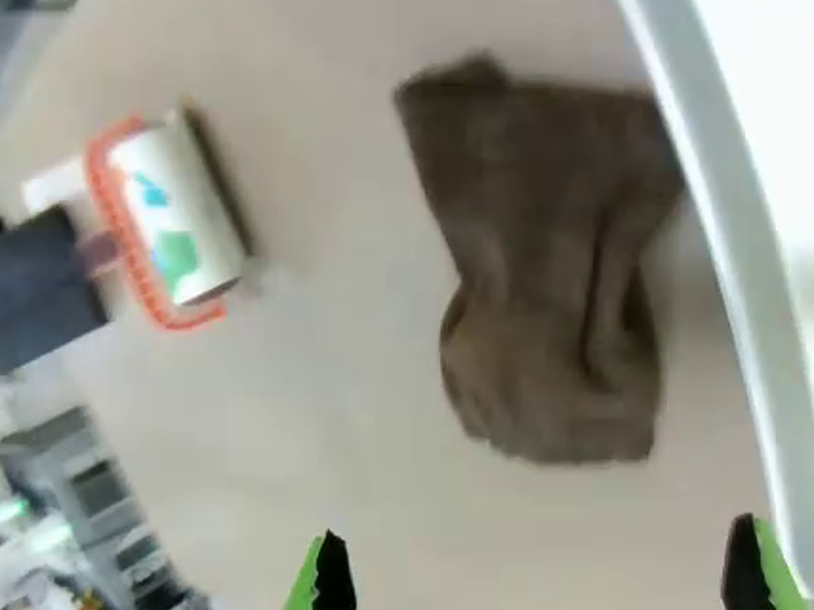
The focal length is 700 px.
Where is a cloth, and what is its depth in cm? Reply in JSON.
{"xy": [553, 273], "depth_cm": 25.2}
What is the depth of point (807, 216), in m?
0.204
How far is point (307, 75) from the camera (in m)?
0.329
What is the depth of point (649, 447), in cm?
28.0
